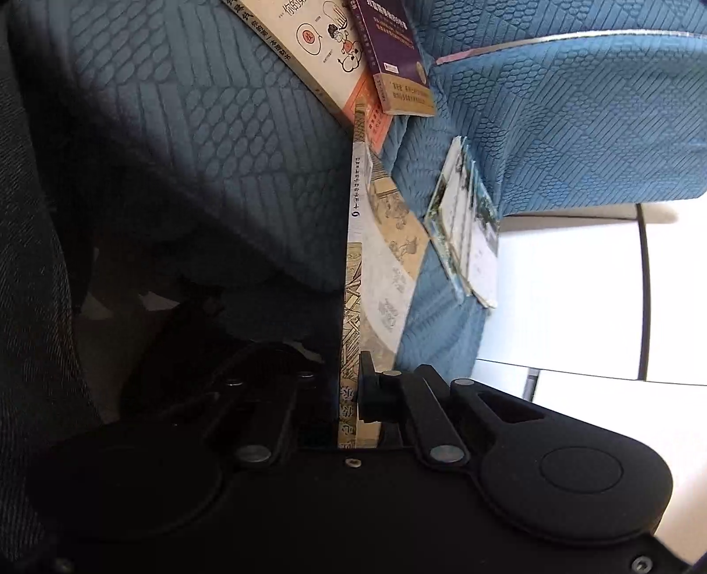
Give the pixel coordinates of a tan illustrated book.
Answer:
(353, 274)

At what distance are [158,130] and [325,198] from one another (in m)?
0.126

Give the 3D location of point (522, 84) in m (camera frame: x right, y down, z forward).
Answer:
(0.226, -0.256, 0.340)

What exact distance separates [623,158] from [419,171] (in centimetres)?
38.6

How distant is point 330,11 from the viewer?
20.5cm

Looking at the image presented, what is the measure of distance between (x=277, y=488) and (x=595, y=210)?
2.607 feet

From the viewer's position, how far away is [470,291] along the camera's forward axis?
1.577ft

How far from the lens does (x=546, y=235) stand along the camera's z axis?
64.5cm

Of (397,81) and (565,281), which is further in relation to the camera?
(565,281)

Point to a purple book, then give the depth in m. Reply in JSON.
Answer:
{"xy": [389, 48], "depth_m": 0.252}

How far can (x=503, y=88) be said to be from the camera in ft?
1.181

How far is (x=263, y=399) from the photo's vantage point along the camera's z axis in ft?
0.273

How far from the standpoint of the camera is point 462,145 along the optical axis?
448 millimetres

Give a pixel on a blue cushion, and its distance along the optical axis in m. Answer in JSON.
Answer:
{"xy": [574, 123], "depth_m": 0.374}

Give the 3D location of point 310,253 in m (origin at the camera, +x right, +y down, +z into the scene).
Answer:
(-0.027, -0.018, 0.223)

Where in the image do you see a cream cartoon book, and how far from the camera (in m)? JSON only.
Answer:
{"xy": [305, 39], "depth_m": 0.187}

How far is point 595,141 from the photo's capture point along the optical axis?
38.4 cm

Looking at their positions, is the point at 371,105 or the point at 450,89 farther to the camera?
the point at 450,89

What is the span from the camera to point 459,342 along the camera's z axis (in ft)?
1.533

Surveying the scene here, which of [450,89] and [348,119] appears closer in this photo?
[348,119]

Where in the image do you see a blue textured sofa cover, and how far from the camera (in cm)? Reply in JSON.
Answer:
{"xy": [199, 132], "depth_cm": 15.2}

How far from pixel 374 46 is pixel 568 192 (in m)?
0.472
